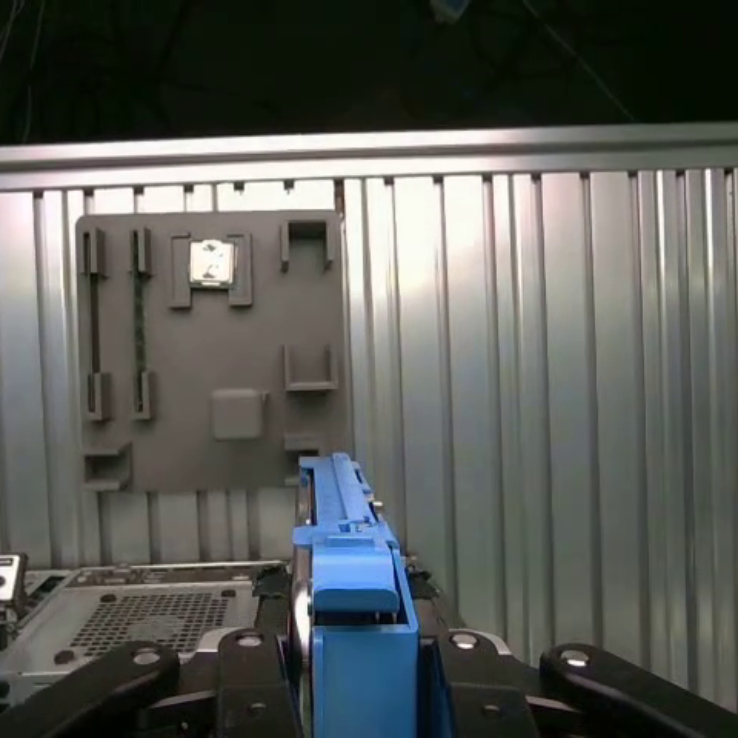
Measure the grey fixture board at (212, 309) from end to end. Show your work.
Physical span ≈ 21.2 cm
Edge pixels: (209, 214), (218, 486)
Span in pixels = sqrt((218 - 209)^2 + (486 - 214)^2) = 272 px
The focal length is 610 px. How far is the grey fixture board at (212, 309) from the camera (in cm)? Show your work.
Depth = focal length * physical span / span in pixels = 610 * 21.2 / 272 = 47.5 cm
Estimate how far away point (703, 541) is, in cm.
49.4
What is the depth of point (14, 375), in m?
0.481
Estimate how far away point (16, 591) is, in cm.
35.3
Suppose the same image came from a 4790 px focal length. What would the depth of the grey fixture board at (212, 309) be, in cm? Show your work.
Depth = focal length * physical span / span in pixels = 4790 * 21.2 / 272 = 373.3 cm
